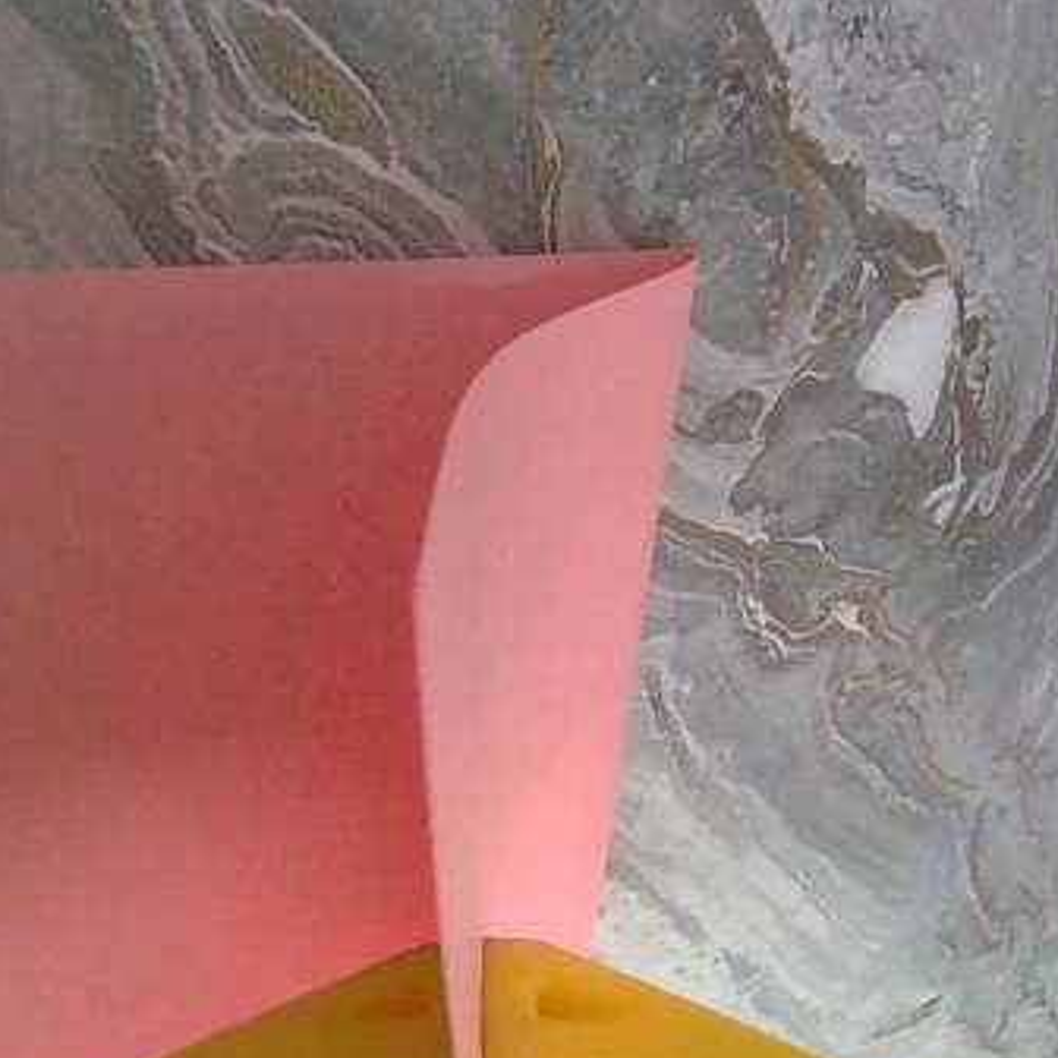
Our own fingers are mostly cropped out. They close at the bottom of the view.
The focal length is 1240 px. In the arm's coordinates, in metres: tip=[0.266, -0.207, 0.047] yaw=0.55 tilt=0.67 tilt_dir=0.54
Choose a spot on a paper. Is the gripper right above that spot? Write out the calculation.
Paper: at (92, 650)
Going straight down, the gripper lands at: (292, 834)
Gap right in the picture ≈ -0.014 m
Gap up in the picture ≈ 0.023 m
Picture right, in the arm's axes = (cos(yaw), sin(yaw)) = (cos(0.55), sin(0.55)) = (0.853, 0.523)
Picture up, in the arm's axes = (-sin(yaw), cos(yaw)) = (-0.523, 0.853)
Move = gap right × picture right + gap up × picture up = -0.014 × (0.853, 0.523) + 0.023 × (-0.523, 0.853) = (-0.024, 0.012) m
New position = tip + move = (0.266, -0.207) + (-0.024, 0.012) = (0.242, -0.195) m
Length of the move = √((-0.024)² + 0.012²) = 0.027 m
Lined up (within 0.02 m)? 0.027 ≥ 0.02, so no
